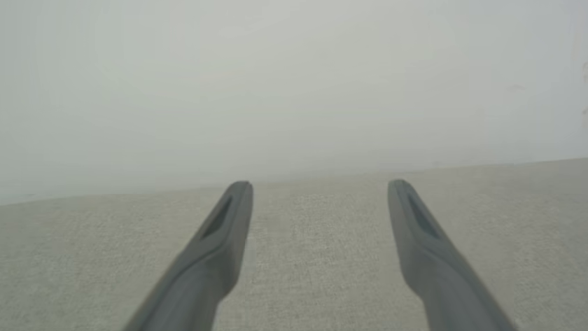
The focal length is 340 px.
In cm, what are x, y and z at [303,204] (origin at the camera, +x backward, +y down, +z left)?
(-37.3, 4.2, -1.1)

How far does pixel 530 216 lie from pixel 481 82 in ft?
1.18

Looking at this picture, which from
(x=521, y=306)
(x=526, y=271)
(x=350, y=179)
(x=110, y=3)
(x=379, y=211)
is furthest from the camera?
(x=110, y=3)

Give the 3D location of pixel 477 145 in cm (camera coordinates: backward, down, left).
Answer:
(-66.1, -4.1, -37.5)

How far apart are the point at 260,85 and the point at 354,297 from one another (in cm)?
40.0

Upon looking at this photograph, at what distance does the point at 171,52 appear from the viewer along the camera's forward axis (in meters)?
0.53

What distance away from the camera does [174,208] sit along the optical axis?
38.9cm

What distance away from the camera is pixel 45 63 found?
20.69 inches

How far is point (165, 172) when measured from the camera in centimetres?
61.8

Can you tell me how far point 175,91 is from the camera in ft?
1.83

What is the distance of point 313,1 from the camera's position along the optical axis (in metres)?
0.52

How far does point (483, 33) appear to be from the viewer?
565 millimetres

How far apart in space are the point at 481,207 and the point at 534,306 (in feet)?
0.44

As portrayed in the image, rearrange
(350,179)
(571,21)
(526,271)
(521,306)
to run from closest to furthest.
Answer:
(521,306) → (526,271) → (350,179) → (571,21)

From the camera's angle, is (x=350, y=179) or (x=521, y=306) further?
(x=350, y=179)

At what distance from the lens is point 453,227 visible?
1.056 ft

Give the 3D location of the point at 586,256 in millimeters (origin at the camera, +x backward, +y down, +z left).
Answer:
(-275, 82, -262)

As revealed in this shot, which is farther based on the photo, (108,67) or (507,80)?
(507,80)

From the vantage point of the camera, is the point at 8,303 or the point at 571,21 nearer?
the point at 8,303

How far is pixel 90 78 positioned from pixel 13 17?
0.386 feet

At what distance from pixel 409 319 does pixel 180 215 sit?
24.9 cm

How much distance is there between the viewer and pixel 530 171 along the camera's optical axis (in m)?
0.43

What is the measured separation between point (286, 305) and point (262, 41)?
412 millimetres
